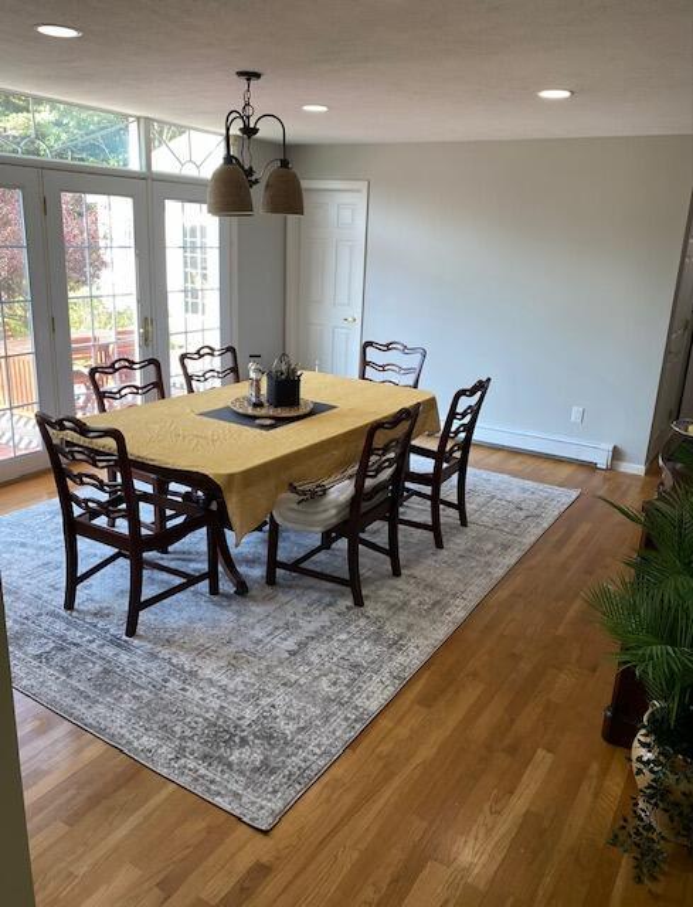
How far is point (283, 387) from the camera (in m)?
3.674
